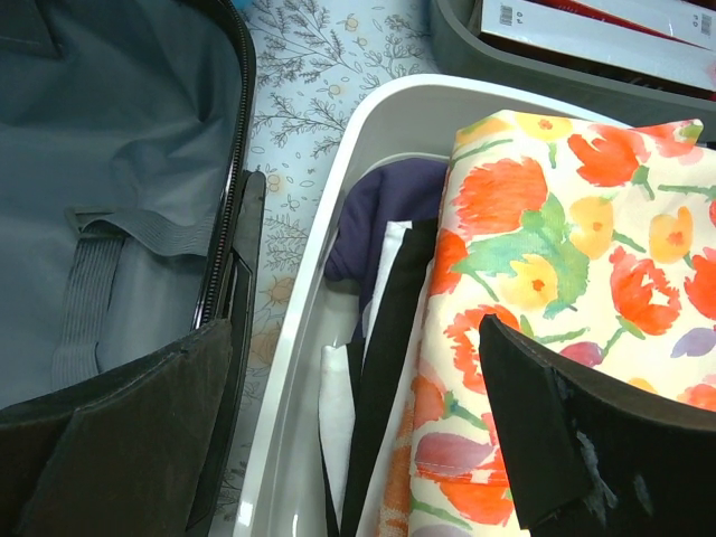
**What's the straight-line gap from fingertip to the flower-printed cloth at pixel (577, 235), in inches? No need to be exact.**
5in

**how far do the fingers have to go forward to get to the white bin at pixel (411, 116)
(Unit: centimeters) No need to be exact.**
18cm

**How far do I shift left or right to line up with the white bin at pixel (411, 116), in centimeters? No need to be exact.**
3cm right

